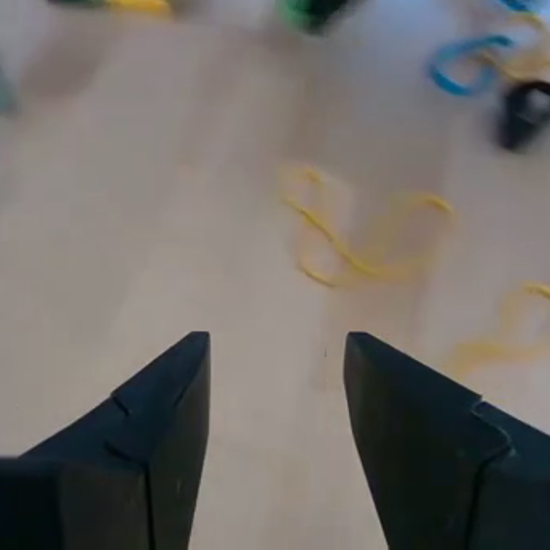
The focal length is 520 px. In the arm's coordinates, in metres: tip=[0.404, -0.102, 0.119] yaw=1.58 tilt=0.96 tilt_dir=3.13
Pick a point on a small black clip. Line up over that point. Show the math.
Small black clip: pixel (529, 114)
Where the gripper would land: (245, 488)
Gap right in the picture ≈ 0.175 m
Gap up in the picture ≈ 0.208 m
Picture right, in the arm's axes = (cos(yaw), sin(yaw)) = (cos(1.58), sin(1.58)) = (-0.009, 1.000)
Picture up, in the arm's axes = (-sin(yaw), cos(yaw)) = (-1.000, -0.009)
Move = gap right × picture right + gap up × picture up = 0.175 × (-0.009, 1.000) + 0.208 × (-1.000, -0.009) = (-0.210, 0.173) m
Target = tip + move = (0.404, -0.102) + (-0.210, 0.173) = (0.194, 0.071) m
Distance to move = √((-0.210)² + 0.173²) = 0.272 m
Lined up before moving (within 0.02 m)? 0.272 ≥ 0.02, so no
